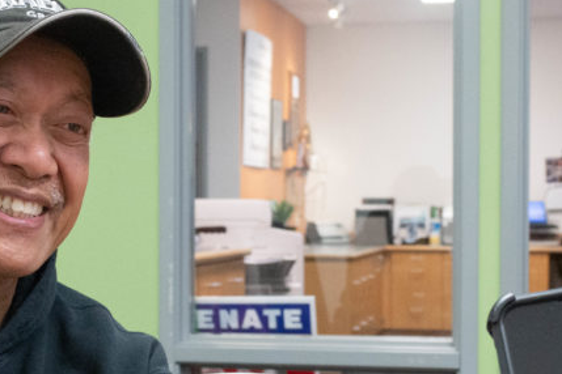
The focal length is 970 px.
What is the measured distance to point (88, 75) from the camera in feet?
3.59

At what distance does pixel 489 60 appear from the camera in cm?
257

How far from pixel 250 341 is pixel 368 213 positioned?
0.48 meters

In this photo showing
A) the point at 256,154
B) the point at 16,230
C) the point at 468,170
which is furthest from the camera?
the point at 256,154

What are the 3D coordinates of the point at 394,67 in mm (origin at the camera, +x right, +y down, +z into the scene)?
(337, -356, 2947)

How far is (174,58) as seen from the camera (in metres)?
2.62

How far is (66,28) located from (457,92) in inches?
68.3

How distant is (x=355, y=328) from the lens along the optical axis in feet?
9.17

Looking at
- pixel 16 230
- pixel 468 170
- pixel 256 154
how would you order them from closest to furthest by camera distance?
pixel 16 230
pixel 468 170
pixel 256 154

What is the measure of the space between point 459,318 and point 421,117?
0.63 meters

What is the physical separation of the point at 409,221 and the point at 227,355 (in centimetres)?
111

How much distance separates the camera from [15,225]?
103 centimetres

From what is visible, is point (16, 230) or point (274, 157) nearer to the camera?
point (16, 230)

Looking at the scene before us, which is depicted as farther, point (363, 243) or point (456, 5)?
point (363, 243)

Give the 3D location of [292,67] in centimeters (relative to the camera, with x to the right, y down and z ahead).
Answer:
(4, -43, 352)

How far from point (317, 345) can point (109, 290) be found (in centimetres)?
59

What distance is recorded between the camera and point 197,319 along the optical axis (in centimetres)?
272

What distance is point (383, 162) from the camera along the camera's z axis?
3.02 meters

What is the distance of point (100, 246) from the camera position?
104 inches

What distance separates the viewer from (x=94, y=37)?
1042mm

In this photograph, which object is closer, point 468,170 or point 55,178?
point 55,178

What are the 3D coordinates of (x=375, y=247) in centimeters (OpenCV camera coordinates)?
(32, 21, 329)

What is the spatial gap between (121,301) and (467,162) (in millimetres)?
996
